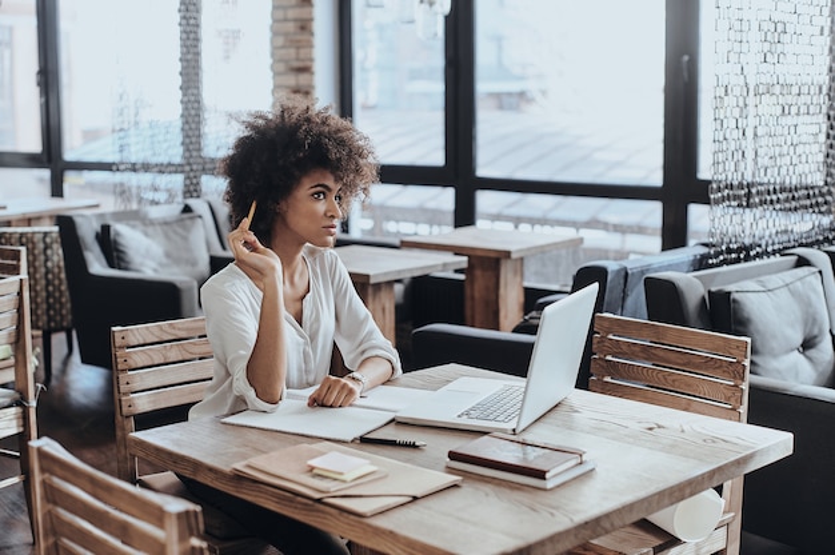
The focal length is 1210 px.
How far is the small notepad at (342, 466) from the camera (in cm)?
197.3
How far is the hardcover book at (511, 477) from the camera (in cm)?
198.4
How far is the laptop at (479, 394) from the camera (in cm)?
231.2
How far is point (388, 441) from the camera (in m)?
2.18
